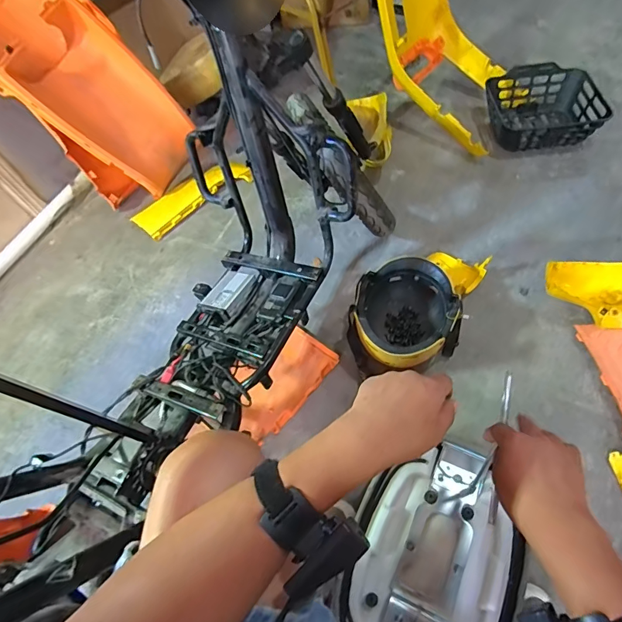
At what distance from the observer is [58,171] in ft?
4.206

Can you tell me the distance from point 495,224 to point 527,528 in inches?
35.04

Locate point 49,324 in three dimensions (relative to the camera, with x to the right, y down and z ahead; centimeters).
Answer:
(-65.6, 3.6, 113.1)

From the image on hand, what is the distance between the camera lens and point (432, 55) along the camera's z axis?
1.293 meters

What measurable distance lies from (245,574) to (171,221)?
1087 millimetres

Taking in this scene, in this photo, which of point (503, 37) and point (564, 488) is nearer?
point (564, 488)

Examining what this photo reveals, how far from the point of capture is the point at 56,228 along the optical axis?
128.6 centimetres

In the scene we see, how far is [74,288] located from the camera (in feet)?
3.871

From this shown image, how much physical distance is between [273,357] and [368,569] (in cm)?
38.7

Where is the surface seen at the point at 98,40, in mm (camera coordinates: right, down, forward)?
(-504, -656, 1061)

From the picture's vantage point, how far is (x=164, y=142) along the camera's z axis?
1.229 metres

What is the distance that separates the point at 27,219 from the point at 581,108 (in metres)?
1.689

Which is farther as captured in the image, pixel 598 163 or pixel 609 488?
pixel 598 163

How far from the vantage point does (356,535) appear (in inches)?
12.94

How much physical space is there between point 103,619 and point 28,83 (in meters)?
1.112

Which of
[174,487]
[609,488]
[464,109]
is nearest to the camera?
[174,487]

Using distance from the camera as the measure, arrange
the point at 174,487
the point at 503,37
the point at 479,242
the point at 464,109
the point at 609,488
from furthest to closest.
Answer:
the point at 503,37 > the point at 464,109 > the point at 479,242 > the point at 609,488 > the point at 174,487

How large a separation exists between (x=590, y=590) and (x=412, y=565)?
0.433 metres

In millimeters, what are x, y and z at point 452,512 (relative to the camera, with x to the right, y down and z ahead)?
(246, 348, 673)

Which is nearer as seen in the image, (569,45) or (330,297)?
(330,297)

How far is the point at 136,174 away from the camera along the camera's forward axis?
1.191 metres

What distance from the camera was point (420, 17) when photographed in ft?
4.075

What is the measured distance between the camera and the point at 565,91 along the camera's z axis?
1202mm
